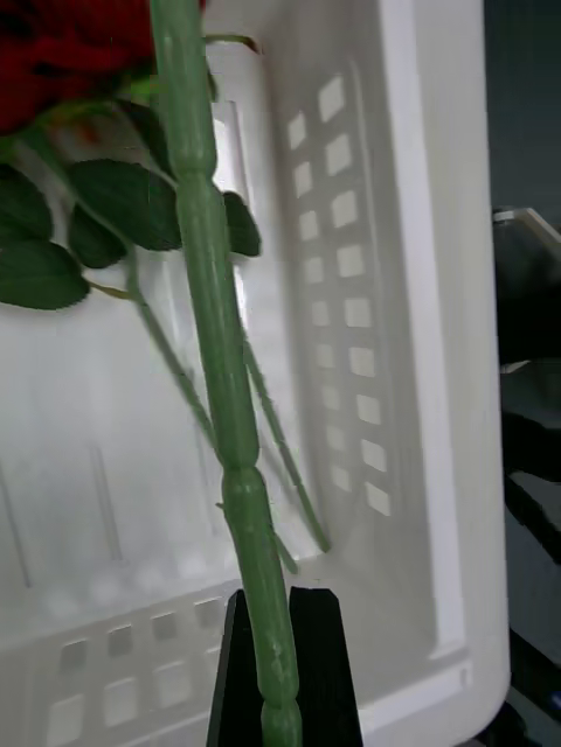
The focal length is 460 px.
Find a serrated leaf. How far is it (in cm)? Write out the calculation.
Location: (35, 273)
Endpoints: (44, 241), (44, 308)
Size in pixels = 308 − 241 = 67 px
Actual size ≈ 3.3 cm
Depth = focal length × actual size / size in pixels = 460 × 3.3 / 67 = 22.7 cm
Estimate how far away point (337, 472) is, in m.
0.279
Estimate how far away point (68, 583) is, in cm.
25.9
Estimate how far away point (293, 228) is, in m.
0.268
